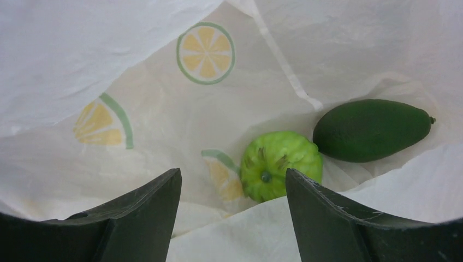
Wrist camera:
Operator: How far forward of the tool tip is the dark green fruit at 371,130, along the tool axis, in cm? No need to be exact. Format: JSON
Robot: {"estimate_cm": 6}
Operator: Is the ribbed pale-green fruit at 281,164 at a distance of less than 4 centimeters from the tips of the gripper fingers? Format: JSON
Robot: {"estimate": false}
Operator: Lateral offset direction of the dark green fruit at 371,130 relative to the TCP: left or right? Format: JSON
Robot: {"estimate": "right"}
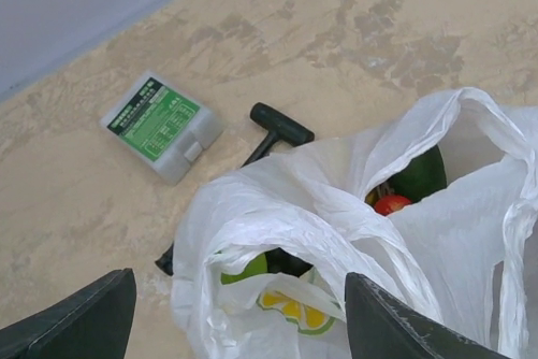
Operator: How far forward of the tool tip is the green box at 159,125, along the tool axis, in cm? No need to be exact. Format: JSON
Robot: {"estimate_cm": 31}
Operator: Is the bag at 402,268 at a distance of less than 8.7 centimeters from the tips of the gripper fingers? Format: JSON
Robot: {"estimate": false}
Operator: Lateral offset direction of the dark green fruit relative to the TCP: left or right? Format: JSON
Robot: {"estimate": "right"}
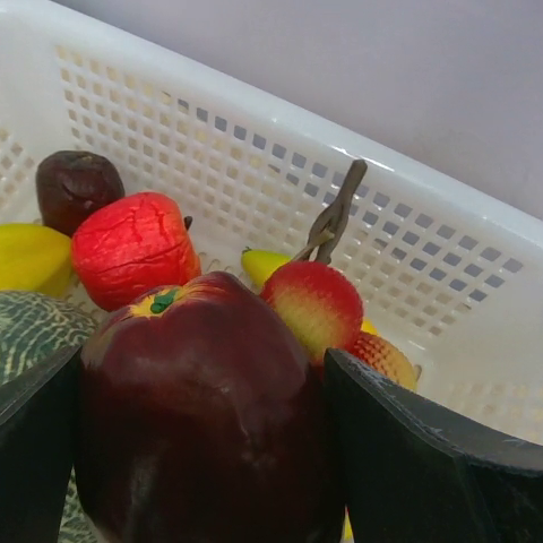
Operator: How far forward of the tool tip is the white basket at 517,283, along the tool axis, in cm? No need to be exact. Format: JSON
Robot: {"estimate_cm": 6}
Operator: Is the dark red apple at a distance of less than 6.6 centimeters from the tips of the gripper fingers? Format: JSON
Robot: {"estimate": true}
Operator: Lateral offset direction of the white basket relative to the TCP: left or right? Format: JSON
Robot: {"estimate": "right"}
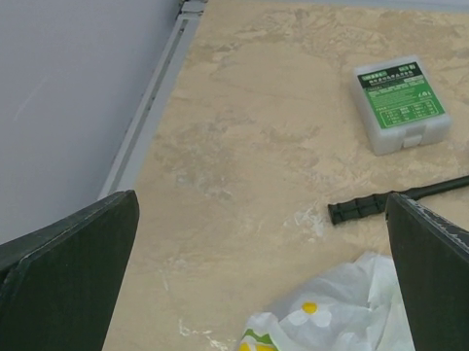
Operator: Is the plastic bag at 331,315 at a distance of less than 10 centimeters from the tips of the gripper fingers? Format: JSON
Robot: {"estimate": false}
